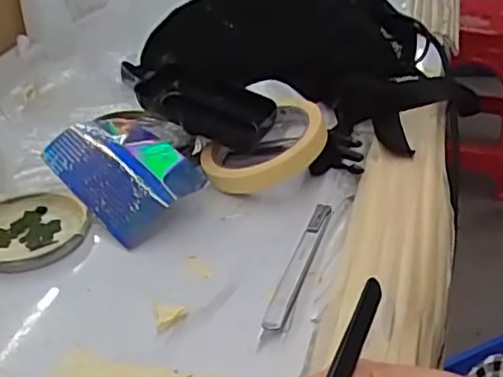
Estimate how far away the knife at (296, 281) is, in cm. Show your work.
Opposite edges: (322, 203), (262, 343)
Actual size across the line of sight ≈ 9.5 cm
Size in pixels = √((322 - 262)² + (343 - 203)²) = 152 px
Focal length ≈ 630 px
Depth = focal length · actual size / size in pixels = 630 · 9.5 / 152 = 39.4 cm
